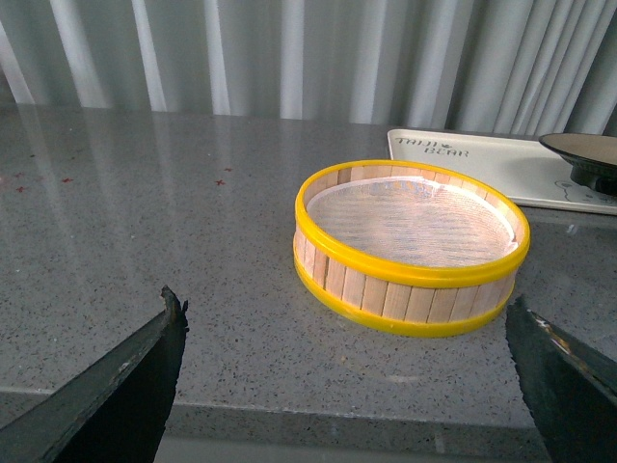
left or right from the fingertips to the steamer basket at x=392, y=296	right
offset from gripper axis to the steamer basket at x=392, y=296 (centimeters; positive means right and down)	(6, 12)
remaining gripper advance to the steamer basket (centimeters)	15
